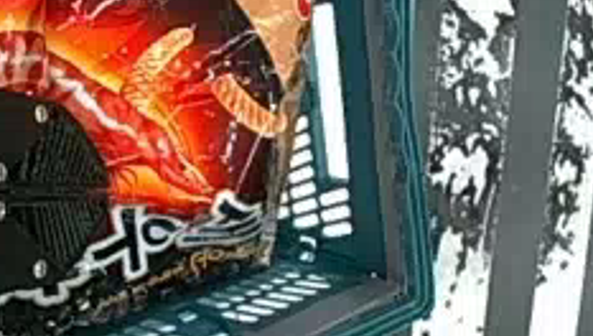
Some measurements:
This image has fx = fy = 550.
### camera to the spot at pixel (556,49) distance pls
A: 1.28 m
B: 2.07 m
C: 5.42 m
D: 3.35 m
B

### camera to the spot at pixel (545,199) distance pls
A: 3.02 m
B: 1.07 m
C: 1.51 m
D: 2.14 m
D

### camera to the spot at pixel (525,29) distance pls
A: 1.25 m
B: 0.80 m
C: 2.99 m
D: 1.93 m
D

